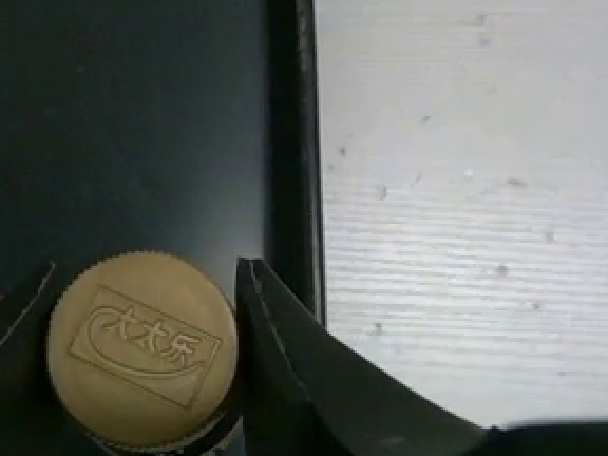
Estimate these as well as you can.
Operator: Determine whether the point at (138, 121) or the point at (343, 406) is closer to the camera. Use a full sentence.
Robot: Looking at the point at (138, 121) and the point at (343, 406), what sits nearer the lens is the point at (343, 406).
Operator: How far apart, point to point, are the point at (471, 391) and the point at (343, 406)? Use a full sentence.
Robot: The segment joining the point at (471, 391) and the point at (343, 406) has a length of 0.192 m.
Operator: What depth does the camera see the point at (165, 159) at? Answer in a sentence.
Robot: The camera's distance to the point at (165, 159) comes out to 0.277 m.
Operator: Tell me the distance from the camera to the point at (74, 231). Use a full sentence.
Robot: The point at (74, 231) has a depth from the camera of 0.270 m.
